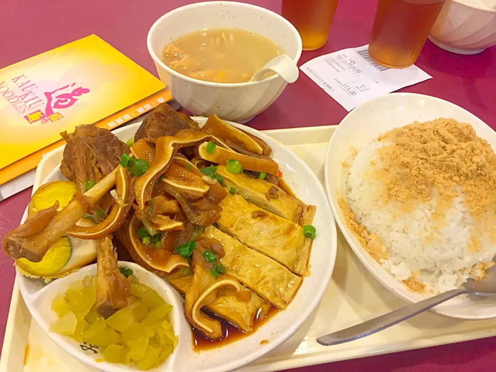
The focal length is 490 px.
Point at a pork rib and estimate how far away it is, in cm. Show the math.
Location: (109, 280)
Opposite edges: (106, 236), (113, 312)
Size in pixels = √((113 − 106)² + (312 − 236)²) = 76 px
Physical size ≈ 4.7 cm
Depth = focal length × physical size ÷ size in pixels = 490 × 4.7 ÷ 76 = 30.3 cm
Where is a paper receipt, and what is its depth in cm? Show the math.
Location: (358, 76)
Opposite edges: (299, 67), (431, 78)
Size in pixels = √((431 − 299)² + (78 − 67)²) = 132 px
Physical size ≈ 14.3 cm
Depth = focal length × physical size ÷ size in pixels = 490 × 14.3 ÷ 132 = 53.1 cm
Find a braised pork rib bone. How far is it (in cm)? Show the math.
Location: (53, 225)
Opposite edges: (11, 255), (119, 166)
Size in pixels = √((119 − 11)² + (255 − 166)²) = 140 px
Physical size ≈ 8.6 cm
Depth = focal length × physical size ÷ size in pixels = 490 × 8.6 ÷ 140 = 30.1 cm
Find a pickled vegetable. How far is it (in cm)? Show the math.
Location: (146, 295)
Opposite edges: (130, 284), (160, 305)
Size in pixels = √((160 − 130)² + (305 − 284)²) = 37 px
Physical size ≈ 2.4 cm
Depth = focal length × physical size ÷ size in pixels = 490 × 2.4 ÷ 37 = 31.8 cm
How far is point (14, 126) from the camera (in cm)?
42.1
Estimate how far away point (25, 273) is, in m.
0.31
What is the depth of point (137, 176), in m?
0.33
